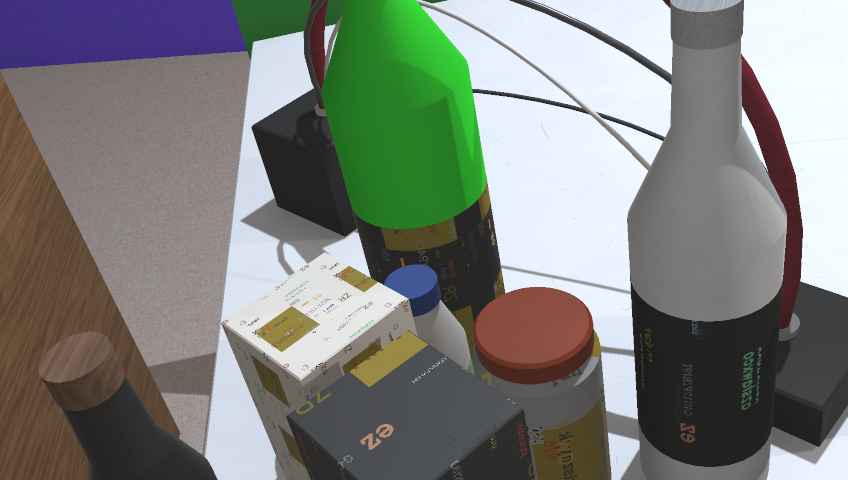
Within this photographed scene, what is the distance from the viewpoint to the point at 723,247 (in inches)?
16.46

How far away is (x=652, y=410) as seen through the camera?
1.658 feet

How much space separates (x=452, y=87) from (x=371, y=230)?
0.347ft

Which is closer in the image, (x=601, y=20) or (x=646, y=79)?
(x=646, y=79)

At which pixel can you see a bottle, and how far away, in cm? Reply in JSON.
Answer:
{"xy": [706, 268], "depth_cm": 42.3}

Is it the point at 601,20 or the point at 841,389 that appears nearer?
the point at 841,389

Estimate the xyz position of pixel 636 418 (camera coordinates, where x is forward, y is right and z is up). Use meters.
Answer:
(0.594, 0.140, -0.117)

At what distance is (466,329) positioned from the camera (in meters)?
0.593

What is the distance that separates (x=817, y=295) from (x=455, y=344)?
262 mm

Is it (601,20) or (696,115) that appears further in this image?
(601,20)

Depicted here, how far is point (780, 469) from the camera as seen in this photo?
0.543m

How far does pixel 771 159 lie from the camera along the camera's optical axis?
0.506 meters

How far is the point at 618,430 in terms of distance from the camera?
58.8 cm

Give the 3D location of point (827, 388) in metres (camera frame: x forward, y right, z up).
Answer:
(0.541, 0.242, -0.089)

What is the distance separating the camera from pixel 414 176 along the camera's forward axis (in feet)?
1.704

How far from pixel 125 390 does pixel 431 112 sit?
8.67 inches

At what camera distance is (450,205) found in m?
0.538

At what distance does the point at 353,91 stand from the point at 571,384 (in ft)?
0.648
